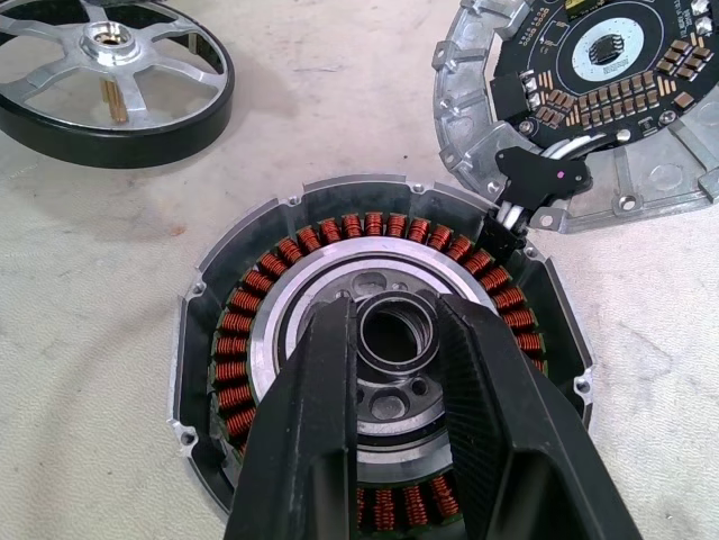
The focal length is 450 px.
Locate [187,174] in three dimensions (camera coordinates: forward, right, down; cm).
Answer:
(15.0, -5.7, -3.3)

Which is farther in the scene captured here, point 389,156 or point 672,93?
point 389,156

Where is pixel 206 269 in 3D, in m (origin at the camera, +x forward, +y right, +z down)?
(0.103, -0.035, 0.000)

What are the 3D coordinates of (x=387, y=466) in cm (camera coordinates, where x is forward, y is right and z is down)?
(8.7, 0.6, 3.9)

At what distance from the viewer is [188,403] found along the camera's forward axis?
92mm

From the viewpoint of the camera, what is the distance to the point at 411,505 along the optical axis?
0.082 meters

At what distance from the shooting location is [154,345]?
120 mm

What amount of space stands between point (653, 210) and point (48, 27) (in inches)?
7.08

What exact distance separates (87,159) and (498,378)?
0.440 feet

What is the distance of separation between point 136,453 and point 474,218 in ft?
0.334

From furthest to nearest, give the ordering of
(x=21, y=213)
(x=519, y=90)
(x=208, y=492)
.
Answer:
(x=21, y=213)
(x=519, y=90)
(x=208, y=492)

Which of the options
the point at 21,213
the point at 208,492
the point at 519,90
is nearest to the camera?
the point at 208,492

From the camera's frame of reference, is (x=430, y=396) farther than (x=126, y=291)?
No

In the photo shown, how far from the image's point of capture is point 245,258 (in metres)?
0.113

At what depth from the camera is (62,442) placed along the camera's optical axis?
0.107 m

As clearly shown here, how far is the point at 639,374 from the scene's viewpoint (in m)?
0.115

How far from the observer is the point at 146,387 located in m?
0.114

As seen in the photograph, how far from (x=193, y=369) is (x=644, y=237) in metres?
0.136

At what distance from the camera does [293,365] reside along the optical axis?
7.0 centimetres

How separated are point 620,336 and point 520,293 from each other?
0.034 meters

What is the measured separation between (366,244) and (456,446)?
53 millimetres

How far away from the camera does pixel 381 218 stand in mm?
119

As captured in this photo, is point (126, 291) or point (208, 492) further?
point (126, 291)
